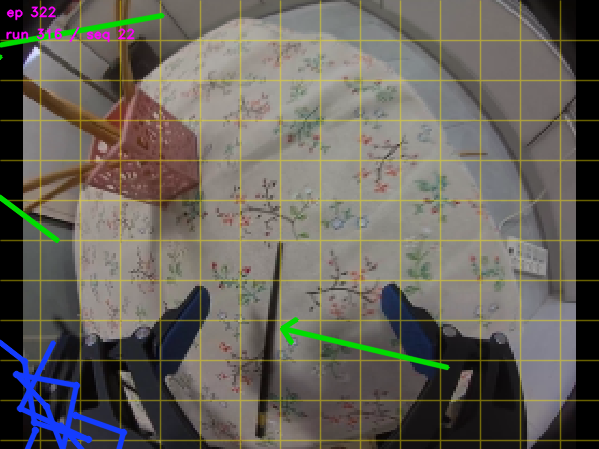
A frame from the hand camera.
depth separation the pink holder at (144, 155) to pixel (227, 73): 8.5 centimeters.
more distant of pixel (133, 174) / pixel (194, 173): Pixel (194, 173).
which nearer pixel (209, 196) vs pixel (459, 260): Pixel (459, 260).
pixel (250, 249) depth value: 16.9 centimeters.
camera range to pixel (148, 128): 12.7 centimeters.
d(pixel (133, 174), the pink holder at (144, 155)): 2.7 centimeters.
